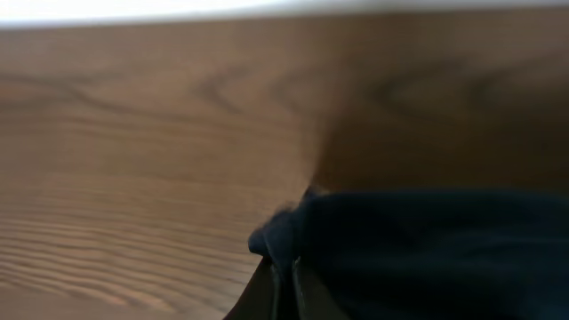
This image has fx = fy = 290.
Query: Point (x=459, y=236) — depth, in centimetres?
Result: 26.7 cm
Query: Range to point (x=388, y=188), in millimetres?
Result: 292 mm
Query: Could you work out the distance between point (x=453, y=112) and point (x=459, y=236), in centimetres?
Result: 12.3 cm
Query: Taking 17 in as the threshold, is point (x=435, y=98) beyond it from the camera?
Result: nope
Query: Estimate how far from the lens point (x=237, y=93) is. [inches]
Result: 13.3 in
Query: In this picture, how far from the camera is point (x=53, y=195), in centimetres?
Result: 36.2 cm
